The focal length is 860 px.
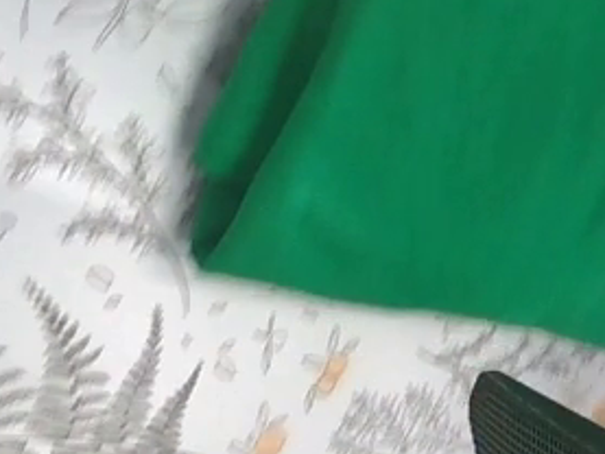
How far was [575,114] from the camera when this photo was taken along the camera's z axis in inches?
11.39

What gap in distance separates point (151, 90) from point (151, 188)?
0.028 meters

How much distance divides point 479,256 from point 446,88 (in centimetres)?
6.5

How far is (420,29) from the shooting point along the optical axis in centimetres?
23.5

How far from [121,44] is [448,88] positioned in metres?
0.093

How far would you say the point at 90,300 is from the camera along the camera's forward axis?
0.803ft

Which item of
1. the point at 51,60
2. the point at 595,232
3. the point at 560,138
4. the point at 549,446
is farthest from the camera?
the point at 595,232

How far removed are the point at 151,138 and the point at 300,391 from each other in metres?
0.114

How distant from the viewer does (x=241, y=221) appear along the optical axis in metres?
0.234

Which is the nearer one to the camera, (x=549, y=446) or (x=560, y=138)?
(x=549, y=446)

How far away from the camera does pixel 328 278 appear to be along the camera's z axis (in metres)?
0.261

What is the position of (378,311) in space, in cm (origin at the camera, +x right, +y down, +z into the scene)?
(2.7, 3.1, 31.6)

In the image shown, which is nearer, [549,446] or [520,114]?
[549,446]

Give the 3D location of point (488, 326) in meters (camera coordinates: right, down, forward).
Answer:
(0.075, 0.041, 0.355)

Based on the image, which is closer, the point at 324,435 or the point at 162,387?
the point at 162,387

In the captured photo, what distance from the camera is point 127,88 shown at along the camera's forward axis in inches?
9.11

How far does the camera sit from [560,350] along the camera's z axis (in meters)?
0.391

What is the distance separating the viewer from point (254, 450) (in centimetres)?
30.2

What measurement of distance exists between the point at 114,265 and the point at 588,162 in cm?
16.4

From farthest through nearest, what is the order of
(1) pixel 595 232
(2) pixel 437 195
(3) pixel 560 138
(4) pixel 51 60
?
(1) pixel 595 232 → (3) pixel 560 138 → (2) pixel 437 195 → (4) pixel 51 60

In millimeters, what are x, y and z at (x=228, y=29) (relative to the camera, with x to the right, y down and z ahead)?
(-21, -55, 244)

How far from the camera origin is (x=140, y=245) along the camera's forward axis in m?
0.249

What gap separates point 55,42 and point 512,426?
0.489 feet
